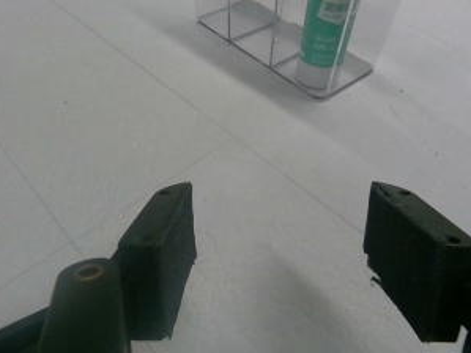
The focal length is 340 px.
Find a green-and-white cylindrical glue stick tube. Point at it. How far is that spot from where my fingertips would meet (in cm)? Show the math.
Where the fingertips would meet: at (277, 208), depth ≈ 11.2 cm
Green-and-white cylindrical glue stick tube: at (330, 41), depth ≈ 18.9 cm
Ahead = object depth - fingertip depth = 18.9 - 11.2 = 7.7 cm
Right of the fingertips ≈ 3.6 cm
Down from the fingertips ≈ -8.8 cm
Distance = sqrt(ahead^2 + right^2 + down^2) = sqrt(7.7^2 + 3.6^2 + (-8.8)^2) = 12.2 cm
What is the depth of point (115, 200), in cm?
15.7
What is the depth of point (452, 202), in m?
0.164
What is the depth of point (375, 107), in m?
0.205
